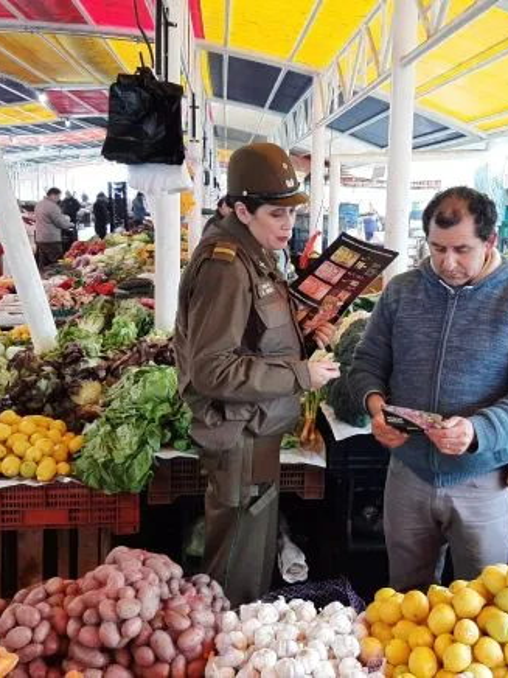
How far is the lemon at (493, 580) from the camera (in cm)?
167.5
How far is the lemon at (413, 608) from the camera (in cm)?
171.0
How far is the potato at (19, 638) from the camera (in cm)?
156.6
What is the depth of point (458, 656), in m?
1.545
